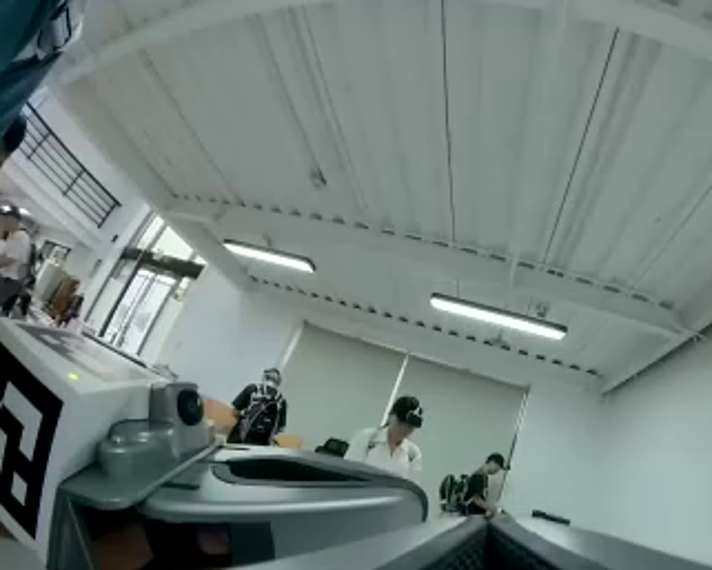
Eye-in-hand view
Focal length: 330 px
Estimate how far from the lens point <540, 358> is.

Approx. 360.3 cm

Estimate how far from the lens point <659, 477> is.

Approx. 150.4 cm

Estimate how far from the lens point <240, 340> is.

Approx. 524.4 cm

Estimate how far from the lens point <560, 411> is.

Approx. 322.6 cm

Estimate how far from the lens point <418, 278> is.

Approx. 330.1 cm

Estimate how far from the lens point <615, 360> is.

Approx. 276.8 cm

